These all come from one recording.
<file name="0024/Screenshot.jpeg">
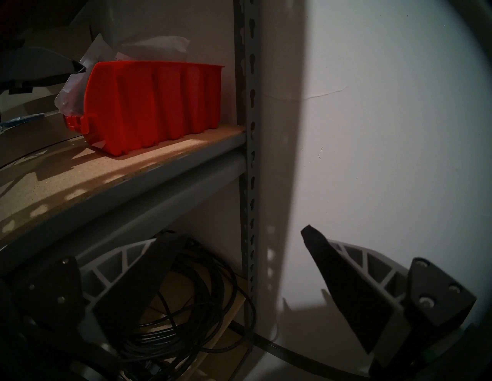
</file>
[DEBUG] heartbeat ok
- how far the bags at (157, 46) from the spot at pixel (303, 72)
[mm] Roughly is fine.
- roughly 269 mm
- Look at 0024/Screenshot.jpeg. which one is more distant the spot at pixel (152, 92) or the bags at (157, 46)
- the bags at (157, 46)
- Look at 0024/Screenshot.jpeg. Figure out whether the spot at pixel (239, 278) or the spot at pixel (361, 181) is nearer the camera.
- the spot at pixel (361, 181)
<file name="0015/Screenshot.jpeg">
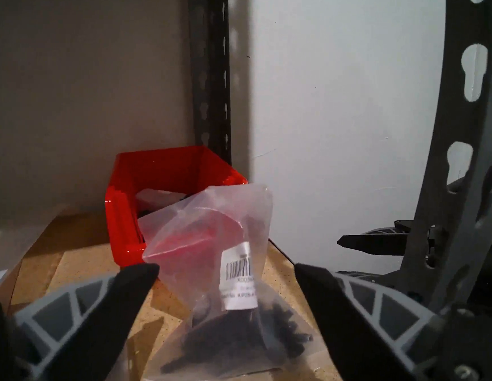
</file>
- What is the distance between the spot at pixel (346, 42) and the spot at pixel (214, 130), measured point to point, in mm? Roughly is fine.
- roughly 258 mm
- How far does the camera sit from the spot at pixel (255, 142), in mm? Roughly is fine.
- roughly 415 mm
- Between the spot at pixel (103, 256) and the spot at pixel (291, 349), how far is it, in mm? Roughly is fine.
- roughly 182 mm
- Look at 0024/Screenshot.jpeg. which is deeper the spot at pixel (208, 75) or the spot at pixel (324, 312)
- the spot at pixel (324, 312)
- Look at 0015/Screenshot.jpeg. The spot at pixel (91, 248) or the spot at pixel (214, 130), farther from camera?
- the spot at pixel (214, 130)
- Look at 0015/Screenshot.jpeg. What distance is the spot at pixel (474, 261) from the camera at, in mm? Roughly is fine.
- roughly 95 mm
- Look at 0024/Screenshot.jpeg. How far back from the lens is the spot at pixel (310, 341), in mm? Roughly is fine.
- roughly 434 mm
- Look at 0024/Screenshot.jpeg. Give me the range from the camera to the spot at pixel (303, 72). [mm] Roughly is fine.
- roughly 208 mm
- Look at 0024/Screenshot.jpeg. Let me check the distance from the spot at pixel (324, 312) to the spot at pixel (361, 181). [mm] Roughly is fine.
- roughly 303 mm
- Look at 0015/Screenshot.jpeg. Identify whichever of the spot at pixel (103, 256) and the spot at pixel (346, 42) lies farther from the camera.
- the spot at pixel (346, 42)
